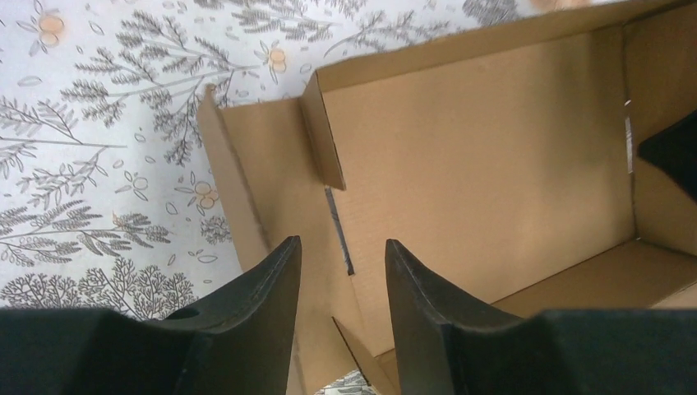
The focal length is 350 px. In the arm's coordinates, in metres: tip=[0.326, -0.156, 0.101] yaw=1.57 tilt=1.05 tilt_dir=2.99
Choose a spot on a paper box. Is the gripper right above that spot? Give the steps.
Paper box: at (458, 132)
Where the gripper would land: (312, 250)
Error right in the picture ≈ 0.097 m
Error up in the picture ≈ 0.083 m
Picture right, in the arm's axes = (cos(yaw), sin(yaw)) = (cos(1.57), sin(1.57)) = (0.001, 1.000)
Picture up, in the arm's axes = (-sin(yaw), cos(yaw)) = (-1.000, 0.001)
Move = error right × picture right + error up × picture up = 0.097 × (0.001, 1.000) + 0.083 × (-1.000, 0.001) = (-0.083, 0.097) m
New position = tip + move = (0.326, -0.156) + (-0.083, 0.097) = (0.243, -0.059) m
Length of the move = √((-0.083)² + 0.097²) = 0.128 m
Lined up (within 0.02 m)? 0.128 ≥ 0.02, so no
